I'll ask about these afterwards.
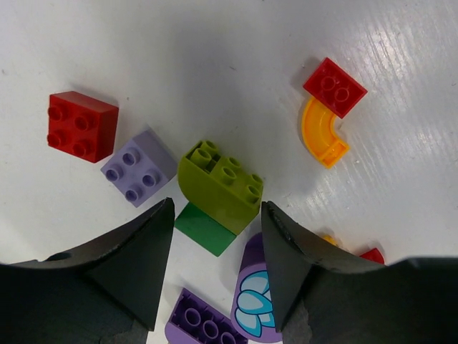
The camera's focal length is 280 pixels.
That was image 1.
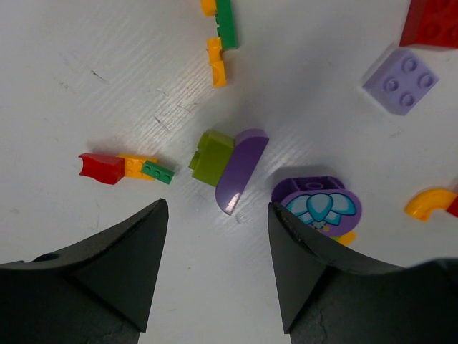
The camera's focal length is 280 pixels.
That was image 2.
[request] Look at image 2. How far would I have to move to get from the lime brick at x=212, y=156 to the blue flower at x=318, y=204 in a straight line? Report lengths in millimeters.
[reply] approximately 84 mm
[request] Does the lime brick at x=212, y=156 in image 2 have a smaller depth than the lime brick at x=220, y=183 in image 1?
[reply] no
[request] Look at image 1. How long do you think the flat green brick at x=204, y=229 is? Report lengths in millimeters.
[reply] approximately 31 mm
